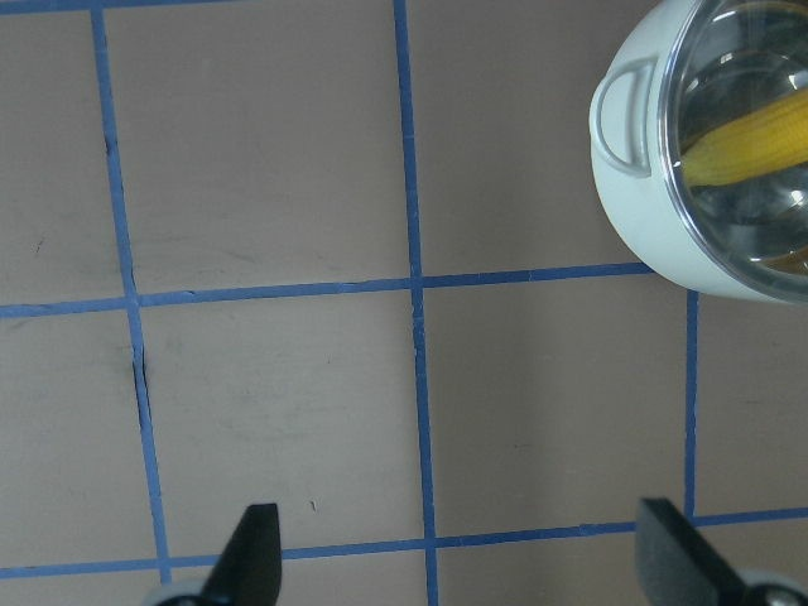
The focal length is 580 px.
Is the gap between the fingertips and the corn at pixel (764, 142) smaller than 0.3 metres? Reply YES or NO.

NO.

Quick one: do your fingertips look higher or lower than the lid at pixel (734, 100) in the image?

Lower.

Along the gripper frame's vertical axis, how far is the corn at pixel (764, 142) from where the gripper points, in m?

0.145 up

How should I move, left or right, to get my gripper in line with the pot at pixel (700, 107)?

right

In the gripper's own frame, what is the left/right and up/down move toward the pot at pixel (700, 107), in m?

0.212 right, 0.178 up

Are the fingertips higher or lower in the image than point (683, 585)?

Higher.

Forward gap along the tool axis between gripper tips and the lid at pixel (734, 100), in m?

0.308

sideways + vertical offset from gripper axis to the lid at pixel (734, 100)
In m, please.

0.239 right, 0.184 up

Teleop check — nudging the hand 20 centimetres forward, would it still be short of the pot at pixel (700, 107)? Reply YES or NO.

YES.

